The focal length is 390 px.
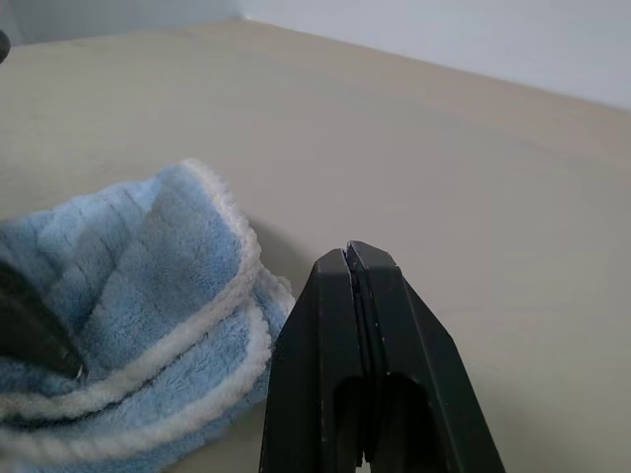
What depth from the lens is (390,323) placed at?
0.065 meters

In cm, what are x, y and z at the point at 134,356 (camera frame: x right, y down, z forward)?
(-5.2, 3.5, 11.3)

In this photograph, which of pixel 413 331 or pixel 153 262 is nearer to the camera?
pixel 413 331

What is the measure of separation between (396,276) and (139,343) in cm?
8.3

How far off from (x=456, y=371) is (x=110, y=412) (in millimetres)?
97

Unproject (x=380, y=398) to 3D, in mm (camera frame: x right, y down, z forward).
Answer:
(11, 25, 60)

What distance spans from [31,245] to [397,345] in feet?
0.479

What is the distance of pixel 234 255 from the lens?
0.432 ft

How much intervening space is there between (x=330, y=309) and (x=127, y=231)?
0.353ft

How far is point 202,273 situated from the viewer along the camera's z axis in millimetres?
130

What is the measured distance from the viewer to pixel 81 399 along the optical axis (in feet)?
0.356

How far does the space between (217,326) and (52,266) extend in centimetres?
6.8

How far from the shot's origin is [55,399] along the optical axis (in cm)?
10.9

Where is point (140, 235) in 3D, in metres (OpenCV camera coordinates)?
(-0.063, 0.000, 0.143)

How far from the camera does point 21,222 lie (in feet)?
0.511

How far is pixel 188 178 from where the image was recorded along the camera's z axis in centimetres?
15.8

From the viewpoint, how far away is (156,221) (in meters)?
0.146

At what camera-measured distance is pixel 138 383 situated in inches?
4.36

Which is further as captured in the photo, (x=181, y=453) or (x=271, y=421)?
(x=181, y=453)

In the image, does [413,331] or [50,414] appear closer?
[413,331]
